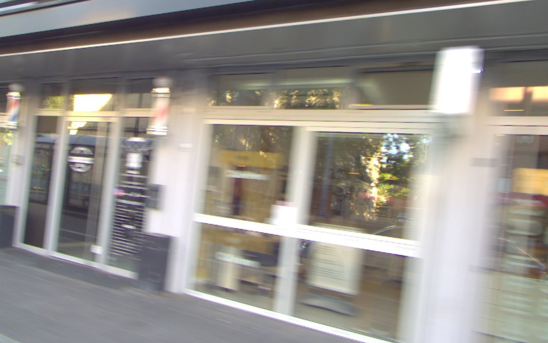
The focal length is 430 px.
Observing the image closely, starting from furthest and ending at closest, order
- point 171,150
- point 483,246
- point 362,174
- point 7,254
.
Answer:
point 362,174, point 7,254, point 171,150, point 483,246

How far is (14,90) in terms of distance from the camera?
6.97 m

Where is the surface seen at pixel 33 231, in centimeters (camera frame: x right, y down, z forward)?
(-416, 99, 687)

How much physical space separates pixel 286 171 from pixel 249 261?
2.66 meters

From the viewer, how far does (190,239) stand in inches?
219

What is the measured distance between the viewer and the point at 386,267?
33.9 ft

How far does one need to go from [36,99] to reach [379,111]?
5845 mm

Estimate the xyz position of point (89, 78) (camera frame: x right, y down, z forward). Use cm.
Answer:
(-296, -144, 667)

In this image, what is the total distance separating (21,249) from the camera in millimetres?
6945

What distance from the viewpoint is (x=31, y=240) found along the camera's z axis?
6853mm

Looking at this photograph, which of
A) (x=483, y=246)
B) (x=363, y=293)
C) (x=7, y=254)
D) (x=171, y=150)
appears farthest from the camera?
(x=363, y=293)

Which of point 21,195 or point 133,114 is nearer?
point 133,114

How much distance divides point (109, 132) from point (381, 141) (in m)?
4.10

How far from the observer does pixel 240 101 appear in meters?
6.62

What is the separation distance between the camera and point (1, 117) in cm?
752

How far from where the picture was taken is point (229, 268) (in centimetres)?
609

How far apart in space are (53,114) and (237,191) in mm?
5813

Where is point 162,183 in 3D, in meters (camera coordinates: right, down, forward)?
(-1.55, 0.15, 5.79)

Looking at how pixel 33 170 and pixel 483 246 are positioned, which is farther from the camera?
pixel 33 170

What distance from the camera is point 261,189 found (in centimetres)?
754

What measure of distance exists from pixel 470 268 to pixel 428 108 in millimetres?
1580

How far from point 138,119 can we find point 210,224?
2020 mm

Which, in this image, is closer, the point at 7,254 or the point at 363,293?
the point at 7,254
